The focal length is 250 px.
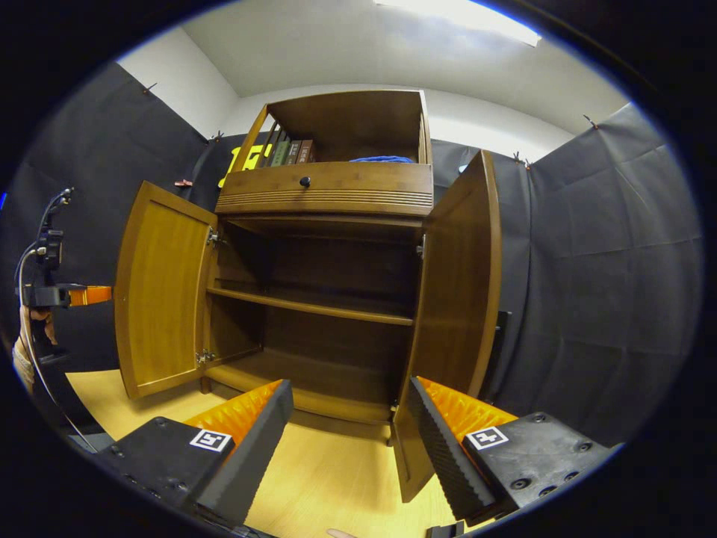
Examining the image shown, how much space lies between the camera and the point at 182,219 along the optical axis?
0.444 metres

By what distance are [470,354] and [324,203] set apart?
0.450m

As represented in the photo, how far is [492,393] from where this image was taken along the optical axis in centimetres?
95.4

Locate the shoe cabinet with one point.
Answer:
(324, 299)

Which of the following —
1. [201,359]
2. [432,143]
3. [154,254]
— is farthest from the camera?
[432,143]

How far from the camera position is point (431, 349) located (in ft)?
1.081

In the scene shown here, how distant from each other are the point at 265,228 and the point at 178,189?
82.9cm

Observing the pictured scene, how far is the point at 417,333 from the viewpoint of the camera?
44.3 centimetres

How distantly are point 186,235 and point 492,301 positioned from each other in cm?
61.5

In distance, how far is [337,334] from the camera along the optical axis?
2.834ft

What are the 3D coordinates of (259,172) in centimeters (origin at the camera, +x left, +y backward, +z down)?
(26.7, -56.7, -30.0)

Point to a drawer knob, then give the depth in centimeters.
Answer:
[305,181], 51.6 centimeters

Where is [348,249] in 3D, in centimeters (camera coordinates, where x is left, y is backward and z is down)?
(3.6, -86.5, -8.2)

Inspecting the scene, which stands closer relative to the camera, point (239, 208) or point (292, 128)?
point (239, 208)

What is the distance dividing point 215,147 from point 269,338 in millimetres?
1315

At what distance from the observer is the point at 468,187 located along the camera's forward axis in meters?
0.244

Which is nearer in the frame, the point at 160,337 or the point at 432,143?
the point at 160,337

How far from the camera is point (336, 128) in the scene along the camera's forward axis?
86.4 cm

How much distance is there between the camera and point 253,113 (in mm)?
1614
